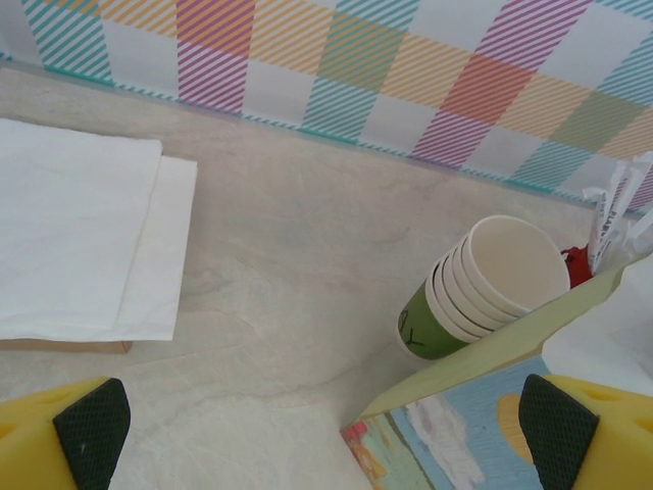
Relative to the gripper, how far over to the left or right is the white napkin at (76, 189)? -> Should be 225 millimeters left.
Along the approach direction, how far must the gripper still advance to reach the white napkin at (76, 189)? -> Roughly 284 millimeters ahead of the tips.
